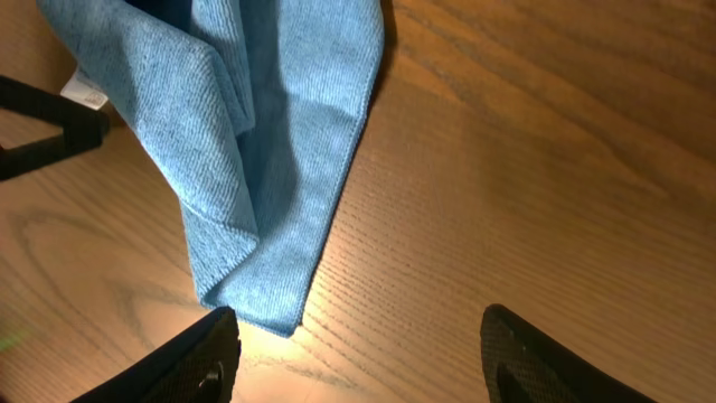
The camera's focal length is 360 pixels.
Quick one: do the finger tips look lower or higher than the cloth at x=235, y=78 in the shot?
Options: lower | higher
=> lower
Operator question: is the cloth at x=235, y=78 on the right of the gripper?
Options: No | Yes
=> No
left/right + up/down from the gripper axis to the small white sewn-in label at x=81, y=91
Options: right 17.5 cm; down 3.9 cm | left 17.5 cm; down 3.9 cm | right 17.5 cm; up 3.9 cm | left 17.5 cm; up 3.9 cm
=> left 17.5 cm; up 3.9 cm
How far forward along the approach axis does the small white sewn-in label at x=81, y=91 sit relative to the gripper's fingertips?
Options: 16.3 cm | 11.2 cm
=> 16.3 cm
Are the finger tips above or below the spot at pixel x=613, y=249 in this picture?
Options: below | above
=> below
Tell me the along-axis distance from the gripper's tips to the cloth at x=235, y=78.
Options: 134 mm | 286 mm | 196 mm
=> 134 mm
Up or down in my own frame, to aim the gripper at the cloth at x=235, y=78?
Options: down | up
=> up
